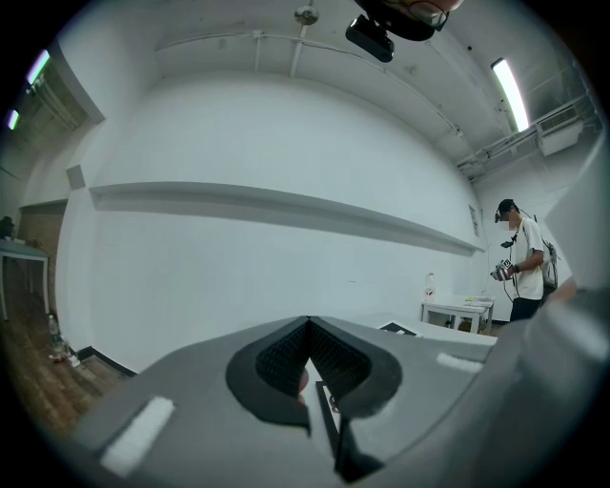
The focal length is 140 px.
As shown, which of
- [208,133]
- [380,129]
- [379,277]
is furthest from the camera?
[380,129]

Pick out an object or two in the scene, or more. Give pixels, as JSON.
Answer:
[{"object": "person", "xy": [523, 262]}, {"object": "small white table", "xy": [457, 308]}]

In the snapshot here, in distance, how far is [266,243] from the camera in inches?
33.03

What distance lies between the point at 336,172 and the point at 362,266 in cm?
67.0

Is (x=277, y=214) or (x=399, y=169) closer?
(x=277, y=214)

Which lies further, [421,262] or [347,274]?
[421,262]

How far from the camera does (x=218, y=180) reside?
670 mm

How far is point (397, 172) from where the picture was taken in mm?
1067

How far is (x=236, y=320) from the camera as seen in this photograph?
0.73m

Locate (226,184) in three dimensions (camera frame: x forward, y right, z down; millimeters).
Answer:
(678, -430, -321)

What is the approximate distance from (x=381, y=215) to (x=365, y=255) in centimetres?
31.5

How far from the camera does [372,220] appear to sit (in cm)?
104.8

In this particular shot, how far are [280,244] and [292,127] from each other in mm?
838

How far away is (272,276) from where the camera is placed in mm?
820

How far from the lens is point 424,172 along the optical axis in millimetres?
1234

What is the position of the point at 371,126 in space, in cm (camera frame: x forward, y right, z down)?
(110.5, 63.1, -116.0)

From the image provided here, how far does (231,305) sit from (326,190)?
882mm

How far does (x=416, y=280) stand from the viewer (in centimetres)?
112.3
